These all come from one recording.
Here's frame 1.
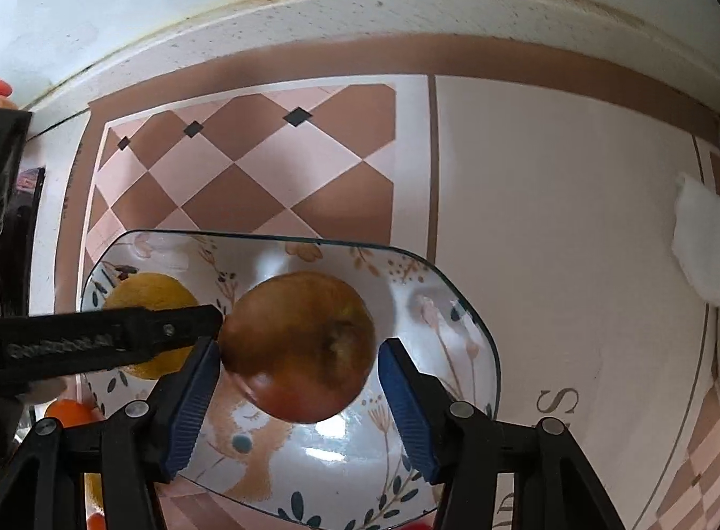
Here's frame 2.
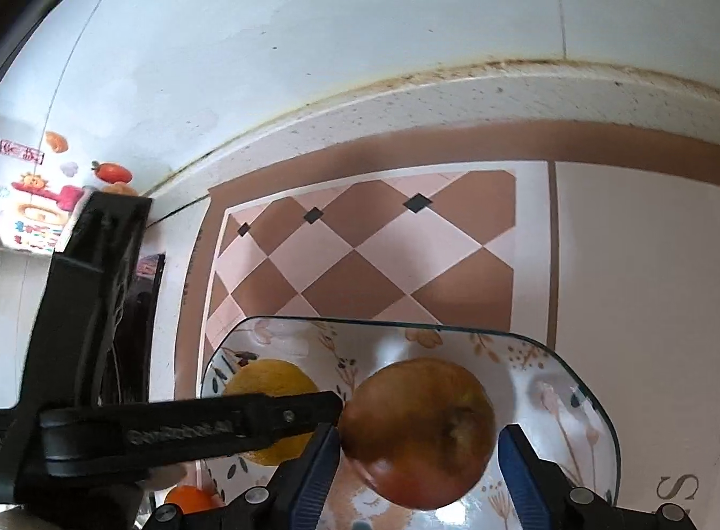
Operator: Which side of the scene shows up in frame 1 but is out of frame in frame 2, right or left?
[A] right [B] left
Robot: A
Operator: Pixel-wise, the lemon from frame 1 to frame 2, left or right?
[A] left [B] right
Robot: B
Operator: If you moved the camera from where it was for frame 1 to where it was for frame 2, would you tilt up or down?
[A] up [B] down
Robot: A
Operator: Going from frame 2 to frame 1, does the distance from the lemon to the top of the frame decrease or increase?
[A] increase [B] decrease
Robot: B
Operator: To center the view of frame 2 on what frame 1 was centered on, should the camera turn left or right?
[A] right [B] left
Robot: A
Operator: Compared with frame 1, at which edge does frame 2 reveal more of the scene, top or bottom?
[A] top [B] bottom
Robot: A
